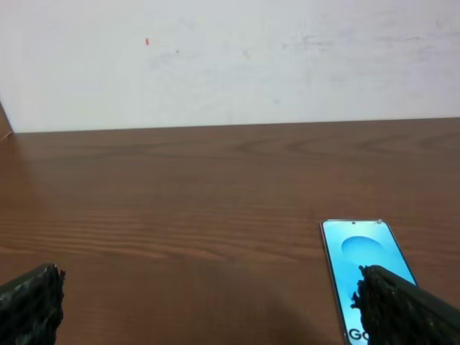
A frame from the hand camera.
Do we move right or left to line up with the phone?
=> Right.
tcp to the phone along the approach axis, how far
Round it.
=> 19 centimetres.
